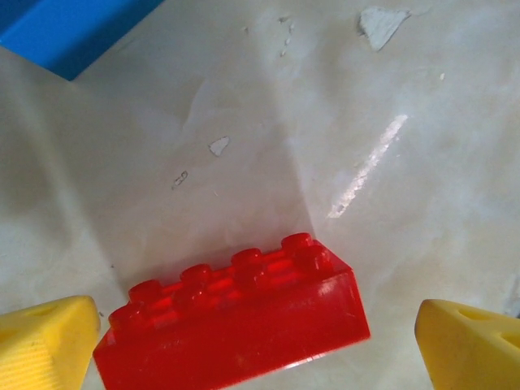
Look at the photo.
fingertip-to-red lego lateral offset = left: 1.0 cm
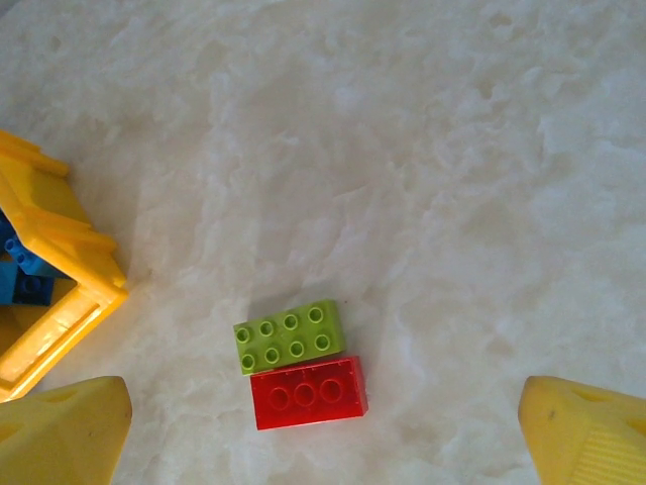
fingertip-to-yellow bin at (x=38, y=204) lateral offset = left: 19.3 cm
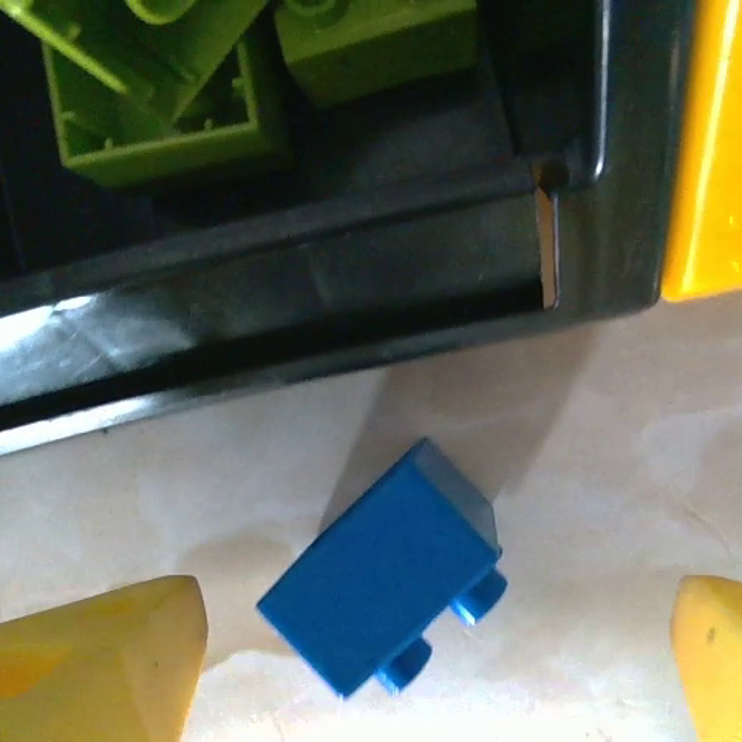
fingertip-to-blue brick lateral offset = left: 0.4 cm
